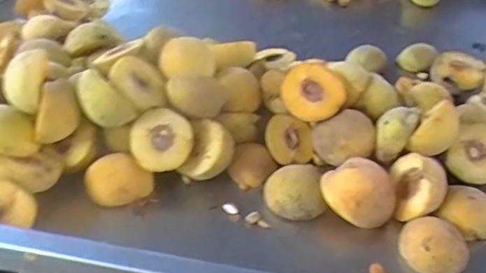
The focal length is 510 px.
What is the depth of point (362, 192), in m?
0.491
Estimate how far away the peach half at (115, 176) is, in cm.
52.1
